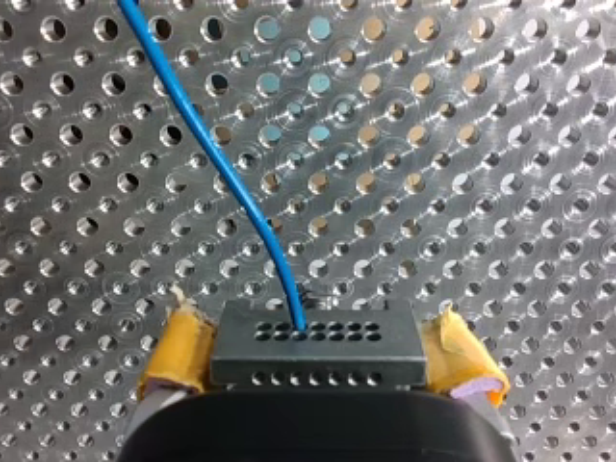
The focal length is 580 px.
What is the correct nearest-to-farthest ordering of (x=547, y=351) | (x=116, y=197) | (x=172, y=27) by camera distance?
(x=172, y=27) < (x=116, y=197) < (x=547, y=351)

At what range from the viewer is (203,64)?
0.744ft

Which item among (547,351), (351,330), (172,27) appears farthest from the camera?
(547,351)

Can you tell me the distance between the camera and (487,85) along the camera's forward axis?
229mm

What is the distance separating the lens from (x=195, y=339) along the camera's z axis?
113 mm

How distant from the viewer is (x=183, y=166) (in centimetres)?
24.3

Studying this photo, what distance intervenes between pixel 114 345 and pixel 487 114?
200 millimetres

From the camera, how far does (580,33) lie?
221 mm

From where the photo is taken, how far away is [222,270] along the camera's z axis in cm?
26.2

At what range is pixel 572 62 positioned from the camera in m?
0.225

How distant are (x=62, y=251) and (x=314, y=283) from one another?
0.113m

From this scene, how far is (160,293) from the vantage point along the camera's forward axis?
267mm

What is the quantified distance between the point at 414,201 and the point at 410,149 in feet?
0.075

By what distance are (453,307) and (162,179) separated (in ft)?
0.470

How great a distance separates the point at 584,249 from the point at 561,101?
6.8cm

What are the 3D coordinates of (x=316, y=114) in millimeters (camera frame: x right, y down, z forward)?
(3, -47, 234)

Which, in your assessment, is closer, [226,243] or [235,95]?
[235,95]

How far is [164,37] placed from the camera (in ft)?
0.732

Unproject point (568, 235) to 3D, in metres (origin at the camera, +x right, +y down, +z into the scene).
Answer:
(0.114, 0.002, 0.254)

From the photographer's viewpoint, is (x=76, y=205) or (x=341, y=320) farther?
(x=76, y=205)

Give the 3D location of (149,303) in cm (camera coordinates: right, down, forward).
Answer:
(-7.4, 3.4, 27.1)

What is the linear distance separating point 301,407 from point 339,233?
169mm

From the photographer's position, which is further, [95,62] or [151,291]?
[151,291]
